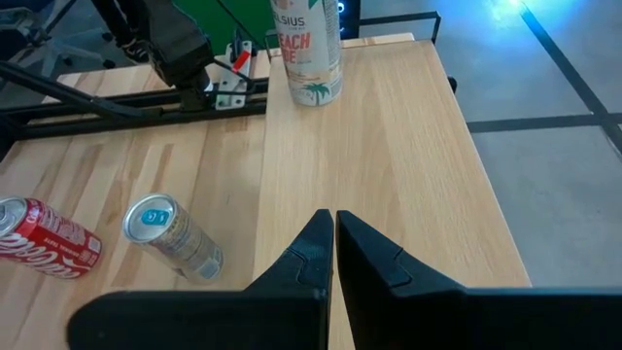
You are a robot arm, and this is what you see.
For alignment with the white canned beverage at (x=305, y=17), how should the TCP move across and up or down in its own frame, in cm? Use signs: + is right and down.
-1.4, -8.2
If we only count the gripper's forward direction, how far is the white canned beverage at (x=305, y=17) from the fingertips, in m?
0.184
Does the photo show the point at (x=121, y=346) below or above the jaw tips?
Below.
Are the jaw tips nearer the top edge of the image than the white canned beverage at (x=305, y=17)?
No.
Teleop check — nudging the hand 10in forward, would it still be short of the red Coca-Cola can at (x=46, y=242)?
No.
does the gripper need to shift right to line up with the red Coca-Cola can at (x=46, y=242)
No.
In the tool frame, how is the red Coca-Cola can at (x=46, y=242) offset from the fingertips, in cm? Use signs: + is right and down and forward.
-30.4, 14.0, 20.3
